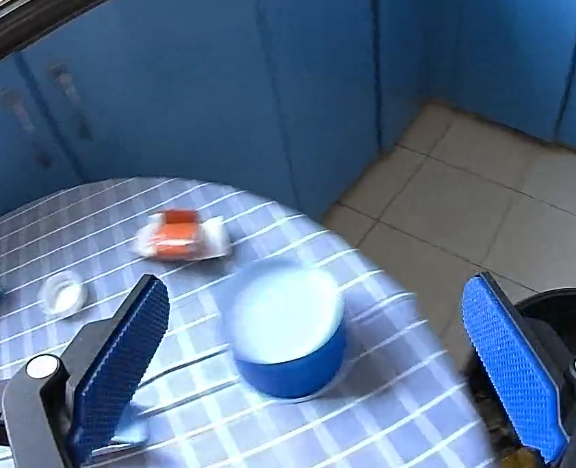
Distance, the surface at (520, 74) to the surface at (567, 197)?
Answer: 38.3 centimeters
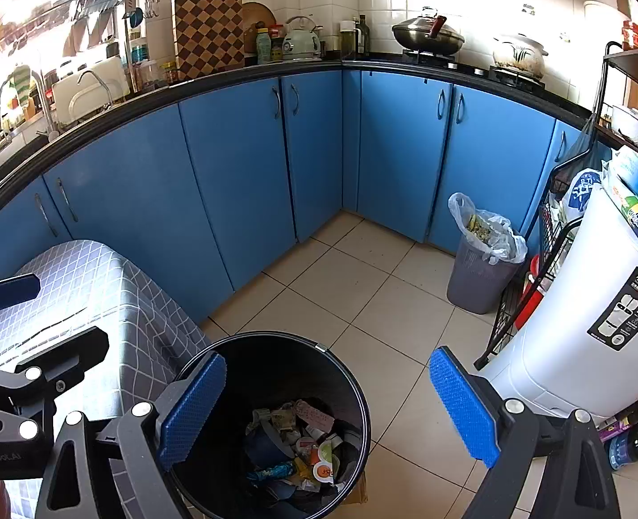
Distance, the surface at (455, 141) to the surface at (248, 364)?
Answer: 93.9 centimeters
